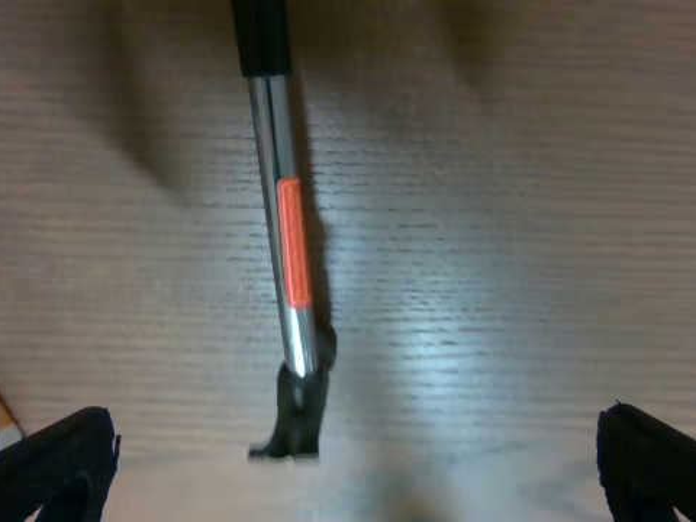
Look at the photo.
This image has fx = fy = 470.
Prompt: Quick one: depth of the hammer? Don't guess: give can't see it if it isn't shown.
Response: ~12.3 cm.

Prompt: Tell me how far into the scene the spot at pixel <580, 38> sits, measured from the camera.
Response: ~12.7 cm.

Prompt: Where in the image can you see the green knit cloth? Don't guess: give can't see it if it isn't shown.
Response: can't see it

